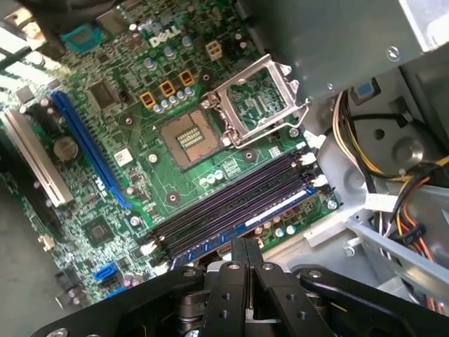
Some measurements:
Question: Can you tell how far the green motherboard is from the camera?
Answer: The camera's distance to the green motherboard comes out to 23.8 centimetres.

Question: Quick check: width of the CPU socket?
Answer: For the CPU socket, the width is 4.0 centimetres.

Question: What is the depth value of the ram?
Answer: Along the camera's viewing axis, the ram is 22.1 centimetres out.

